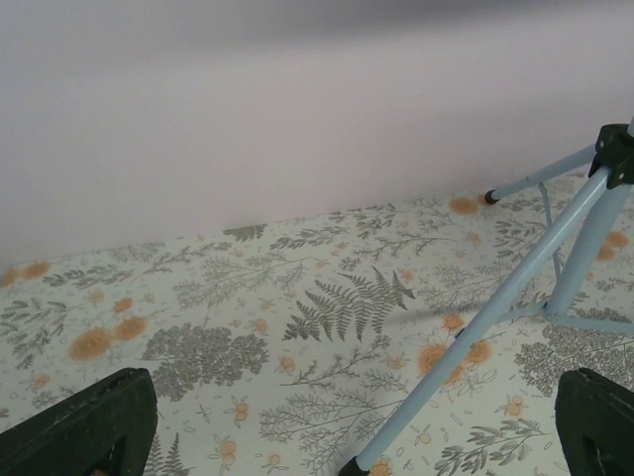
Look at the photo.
[request] From where the camera is, is the spot at (518,26) the more distant one compared to the spot at (504,125)?
[reply] No.
[request] how far between the spot at (548,424) and the spot at (186,294)
[reply] About 15.8 inches apart.
[request] Which is farther from the spot the photo was taken from, the spot at (186,294) or the spot at (548,424)?
[reply] That would be the spot at (186,294).
[request] How far apart are the spot at (54,150) and the spot at (518,26) in real space, point to point?
[reply] I get 21.1 inches.
[request] How far away from the viewer does the spot at (54,150) sit?
[reply] Depth: 18.9 inches.
[request] What's the camera's distance to the spot at (484,352)?
[reply] It's roughly 16.8 inches from the lens.
